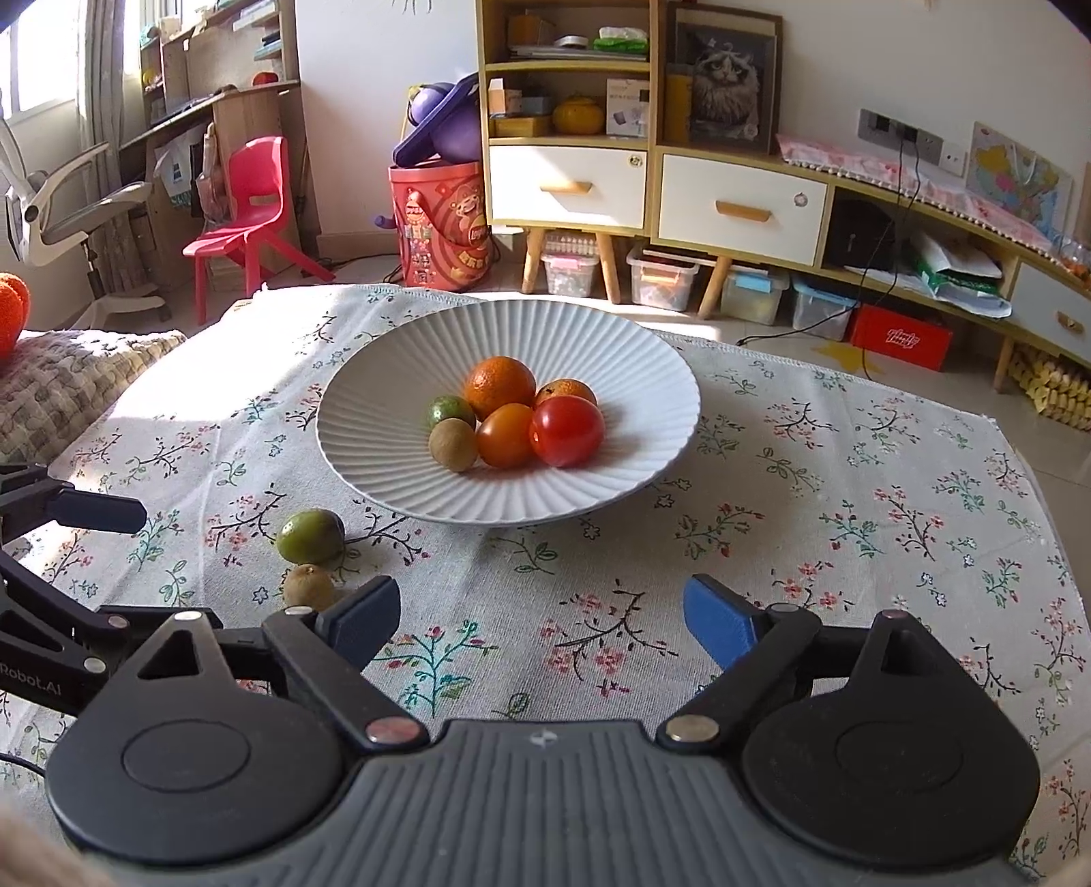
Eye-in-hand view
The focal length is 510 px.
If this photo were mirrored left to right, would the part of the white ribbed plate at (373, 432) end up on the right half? Yes
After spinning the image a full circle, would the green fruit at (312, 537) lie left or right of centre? Left
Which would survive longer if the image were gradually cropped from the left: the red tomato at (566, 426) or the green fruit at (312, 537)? The red tomato
